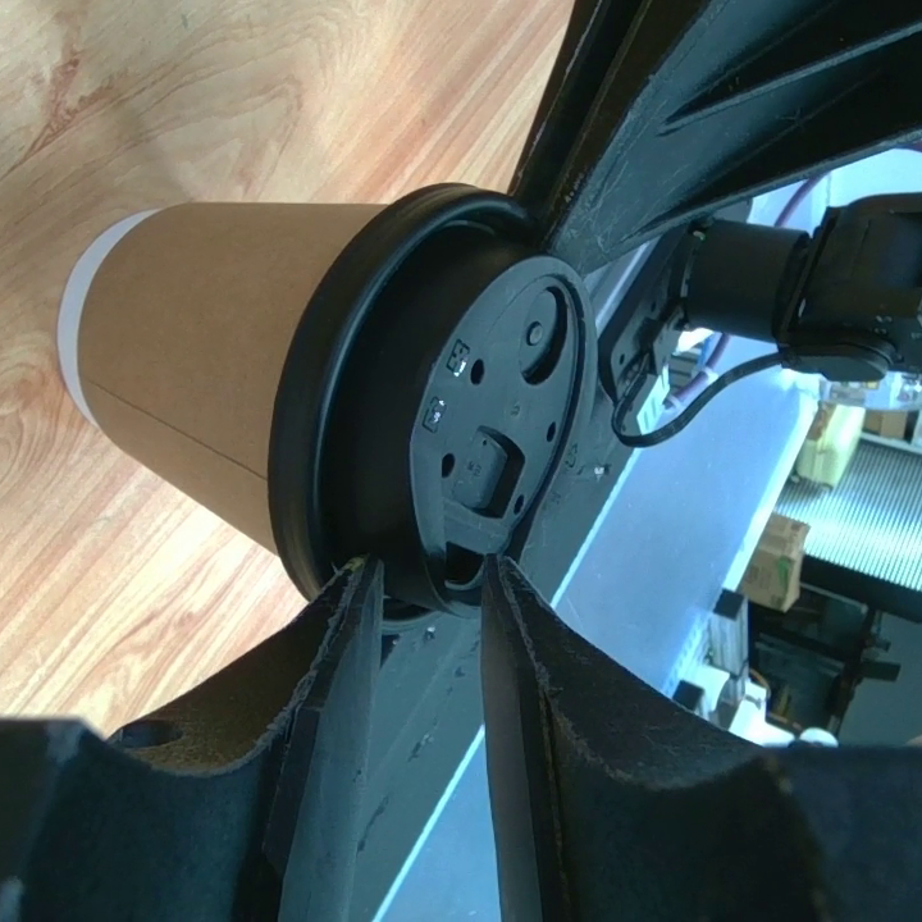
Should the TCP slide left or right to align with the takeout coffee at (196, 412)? Left
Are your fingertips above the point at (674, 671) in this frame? Yes
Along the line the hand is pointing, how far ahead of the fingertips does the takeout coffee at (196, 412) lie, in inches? Approximately 1.1 in
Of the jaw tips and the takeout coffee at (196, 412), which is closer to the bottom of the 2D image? The jaw tips
